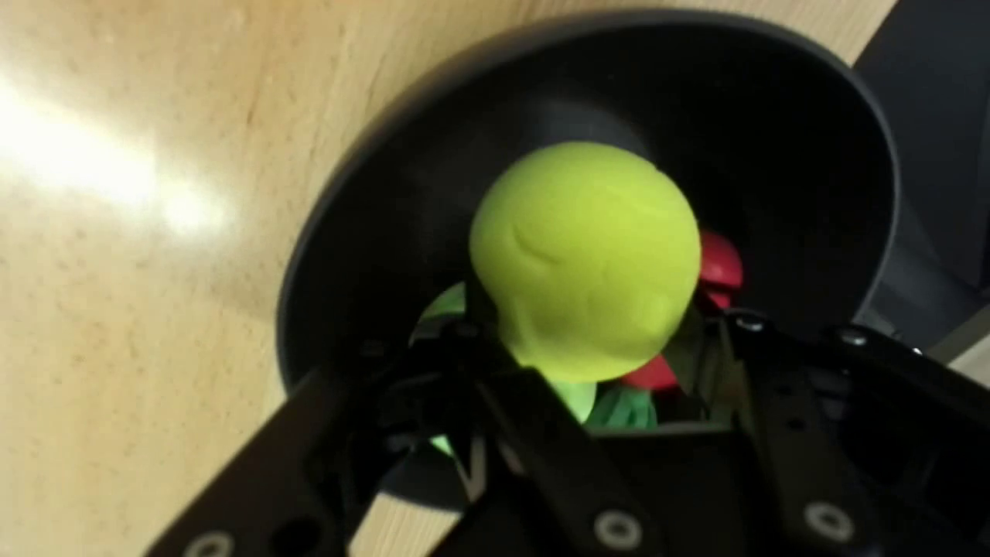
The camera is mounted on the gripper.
* **the yellow-green fruit aperture needed (millimetres):** 53
* **deeper object, the red toy vs the yellow-green fruit:** red toy
